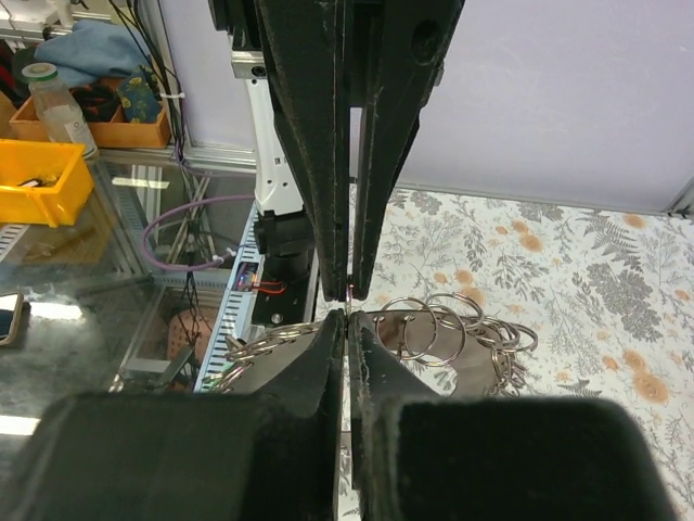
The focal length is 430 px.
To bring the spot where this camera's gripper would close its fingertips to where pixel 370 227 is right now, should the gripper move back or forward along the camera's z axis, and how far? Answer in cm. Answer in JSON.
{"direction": "back", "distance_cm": 1.9}

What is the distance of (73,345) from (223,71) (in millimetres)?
494

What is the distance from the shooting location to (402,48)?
0.11 metres

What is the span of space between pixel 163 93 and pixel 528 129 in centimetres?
66.2

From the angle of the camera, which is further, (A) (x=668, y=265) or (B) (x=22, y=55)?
(B) (x=22, y=55)

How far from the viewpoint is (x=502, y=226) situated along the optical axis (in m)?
0.76

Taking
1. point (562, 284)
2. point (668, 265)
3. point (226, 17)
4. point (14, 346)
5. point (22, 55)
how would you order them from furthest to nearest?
point (22, 55)
point (668, 265)
point (562, 284)
point (14, 346)
point (226, 17)

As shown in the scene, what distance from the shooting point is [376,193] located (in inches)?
4.93

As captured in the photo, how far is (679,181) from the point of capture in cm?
84.1

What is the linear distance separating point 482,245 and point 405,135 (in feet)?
2.10

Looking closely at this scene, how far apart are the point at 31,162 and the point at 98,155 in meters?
0.11

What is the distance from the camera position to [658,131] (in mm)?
763

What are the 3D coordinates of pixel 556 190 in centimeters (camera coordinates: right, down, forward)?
(42.7, -15.5, 87.5)

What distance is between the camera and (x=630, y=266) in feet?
2.37

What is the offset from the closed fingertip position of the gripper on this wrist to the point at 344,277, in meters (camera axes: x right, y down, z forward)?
(-0.001, -0.015, -0.011)

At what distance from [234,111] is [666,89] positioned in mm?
749

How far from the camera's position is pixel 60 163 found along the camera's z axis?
69.5cm

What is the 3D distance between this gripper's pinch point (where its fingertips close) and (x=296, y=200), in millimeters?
385

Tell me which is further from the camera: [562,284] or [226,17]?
[562,284]

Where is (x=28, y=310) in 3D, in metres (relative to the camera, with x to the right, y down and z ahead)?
(-0.435, 0.062, 0.567)

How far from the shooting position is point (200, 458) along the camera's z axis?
3.1cm

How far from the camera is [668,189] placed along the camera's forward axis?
856 millimetres

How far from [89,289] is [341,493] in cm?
63.7

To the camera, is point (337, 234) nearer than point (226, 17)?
Yes

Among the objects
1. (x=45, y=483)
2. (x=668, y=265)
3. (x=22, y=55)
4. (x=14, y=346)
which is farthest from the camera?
(x=22, y=55)

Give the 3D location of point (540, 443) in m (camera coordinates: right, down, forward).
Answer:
(0.014, 0.013, 0.032)

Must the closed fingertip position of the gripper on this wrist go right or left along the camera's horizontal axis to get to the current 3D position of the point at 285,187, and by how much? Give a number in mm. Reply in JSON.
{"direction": "left", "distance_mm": 76}
